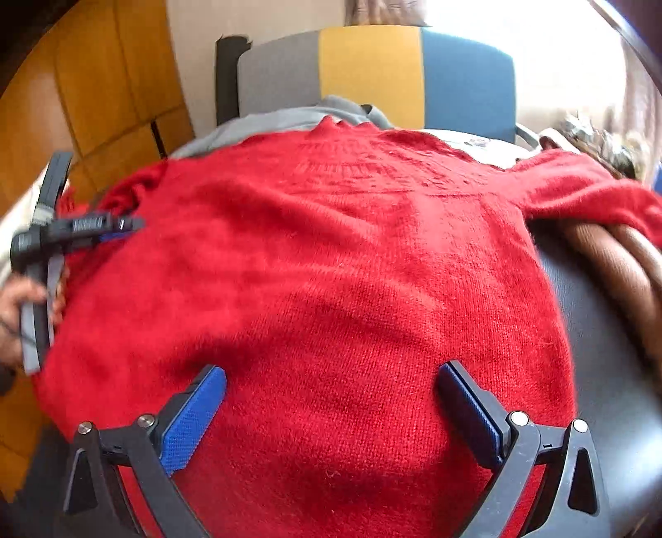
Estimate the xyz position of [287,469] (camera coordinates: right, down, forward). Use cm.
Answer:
(-1.8, 7.4, 8.6)

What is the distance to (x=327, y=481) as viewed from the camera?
82 millimetres

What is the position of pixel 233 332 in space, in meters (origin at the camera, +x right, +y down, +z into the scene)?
(-0.049, 0.021, 0.122)

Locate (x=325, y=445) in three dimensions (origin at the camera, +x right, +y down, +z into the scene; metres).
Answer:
(-0.002, 0.062, 0.090)

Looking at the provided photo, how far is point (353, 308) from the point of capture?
126 mm

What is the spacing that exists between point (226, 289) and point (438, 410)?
0.438 feet

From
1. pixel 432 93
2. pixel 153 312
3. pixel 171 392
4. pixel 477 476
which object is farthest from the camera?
pixel 432 93

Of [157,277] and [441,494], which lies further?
[157,277]

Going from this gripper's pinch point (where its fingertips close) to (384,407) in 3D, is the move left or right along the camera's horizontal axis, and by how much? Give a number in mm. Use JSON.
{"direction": "right", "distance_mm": 22}

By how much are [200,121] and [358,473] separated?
166.1 cm

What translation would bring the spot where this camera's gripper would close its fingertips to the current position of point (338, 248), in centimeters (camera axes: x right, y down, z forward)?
(0.4, -6.3, 2.9)

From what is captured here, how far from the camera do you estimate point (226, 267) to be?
0.161 m

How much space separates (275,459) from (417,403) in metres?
0.066

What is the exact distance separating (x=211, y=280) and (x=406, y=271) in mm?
123

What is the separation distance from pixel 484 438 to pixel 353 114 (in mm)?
821

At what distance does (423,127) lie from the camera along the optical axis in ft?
2.350

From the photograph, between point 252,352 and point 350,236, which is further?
point 350,236

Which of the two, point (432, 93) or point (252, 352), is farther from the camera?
point (432, 93)

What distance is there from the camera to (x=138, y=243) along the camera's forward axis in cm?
20.0

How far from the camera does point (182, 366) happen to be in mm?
116

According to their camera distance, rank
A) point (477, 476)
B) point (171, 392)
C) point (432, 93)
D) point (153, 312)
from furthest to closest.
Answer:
point (432, 93)
point (153, 312)
point (171, 392)
point (477, 476)

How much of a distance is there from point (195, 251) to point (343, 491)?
18.0 centimetres

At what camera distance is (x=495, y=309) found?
122 mm

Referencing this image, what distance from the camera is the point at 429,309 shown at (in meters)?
0.127

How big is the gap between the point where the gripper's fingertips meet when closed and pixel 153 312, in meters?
0.125

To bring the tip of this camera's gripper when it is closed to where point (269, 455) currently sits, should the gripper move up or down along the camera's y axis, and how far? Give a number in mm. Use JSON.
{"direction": "down", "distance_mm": 33}

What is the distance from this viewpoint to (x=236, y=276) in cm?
15.4
